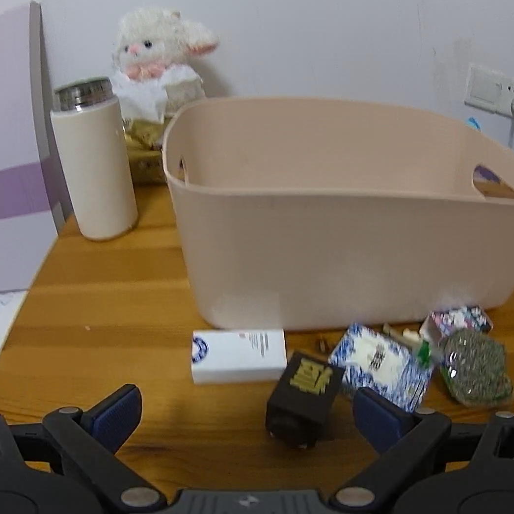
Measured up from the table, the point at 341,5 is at 23 centimeters.
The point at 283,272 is 7 centimeters above the table.
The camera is 20 centimeters above the table.
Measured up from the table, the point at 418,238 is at 9 centimeters.
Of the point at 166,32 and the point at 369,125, the point at 369,125 is lower.
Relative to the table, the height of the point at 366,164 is 5 centimeters.
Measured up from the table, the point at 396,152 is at 7 centimeters.
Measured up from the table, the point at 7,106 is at 12 centimeters.
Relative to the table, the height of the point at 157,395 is 0 centimeters.
